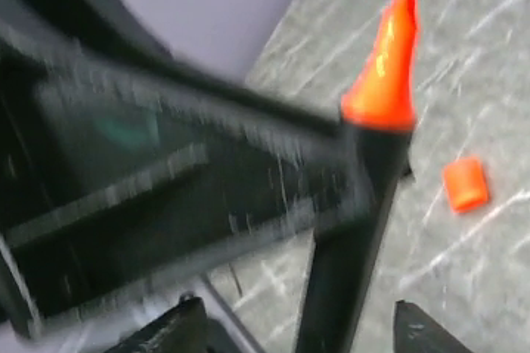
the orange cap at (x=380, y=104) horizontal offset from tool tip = right by 0.7 inches
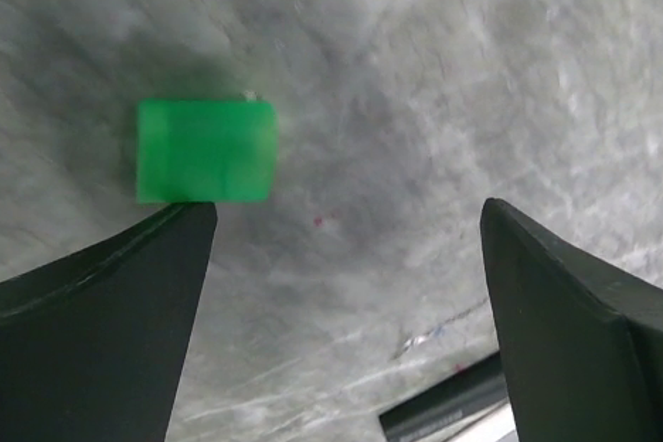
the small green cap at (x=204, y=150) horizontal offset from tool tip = left by 1.3 inches
